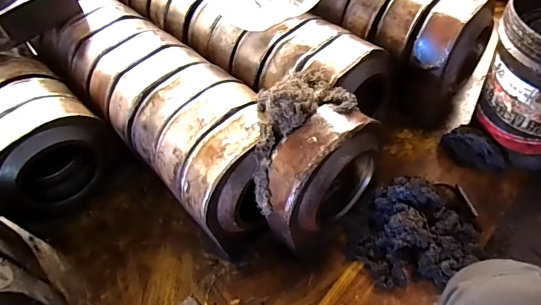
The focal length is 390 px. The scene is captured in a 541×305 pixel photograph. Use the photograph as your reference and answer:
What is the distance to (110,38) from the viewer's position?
1.064m

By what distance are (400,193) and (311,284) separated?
287mm

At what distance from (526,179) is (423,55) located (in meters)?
0.398

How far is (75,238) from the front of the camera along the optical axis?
1030mm

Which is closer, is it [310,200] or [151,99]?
[310,200]

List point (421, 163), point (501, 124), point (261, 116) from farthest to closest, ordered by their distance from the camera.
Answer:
point (421, 163) > point (501, 124) > point (261, 116)

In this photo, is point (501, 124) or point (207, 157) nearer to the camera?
point (207, 157)

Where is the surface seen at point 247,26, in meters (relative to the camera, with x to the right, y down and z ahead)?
(-0.056, -0.321, 0.973)

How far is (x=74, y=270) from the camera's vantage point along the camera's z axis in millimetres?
986

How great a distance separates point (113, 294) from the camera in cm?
93.9

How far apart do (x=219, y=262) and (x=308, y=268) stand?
20.8 cm

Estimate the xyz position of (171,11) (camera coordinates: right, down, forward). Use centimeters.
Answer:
(-28.7, -41.5, 114.0)

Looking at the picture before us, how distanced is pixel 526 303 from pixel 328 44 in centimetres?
67.1

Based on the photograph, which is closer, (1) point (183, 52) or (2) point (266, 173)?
(2) point (266, 173)

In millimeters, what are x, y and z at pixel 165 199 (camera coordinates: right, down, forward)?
(-275, 120, 1065)

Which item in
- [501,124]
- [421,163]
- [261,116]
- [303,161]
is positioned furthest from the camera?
[421,163]

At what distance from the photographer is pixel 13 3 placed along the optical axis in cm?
104.6

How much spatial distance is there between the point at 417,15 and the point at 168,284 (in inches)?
34.37

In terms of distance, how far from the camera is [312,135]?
733 millimetres

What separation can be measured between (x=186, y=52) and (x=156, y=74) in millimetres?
97

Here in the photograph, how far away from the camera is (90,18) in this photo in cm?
115.4

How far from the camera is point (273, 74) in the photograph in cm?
91.3

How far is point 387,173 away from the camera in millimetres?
992
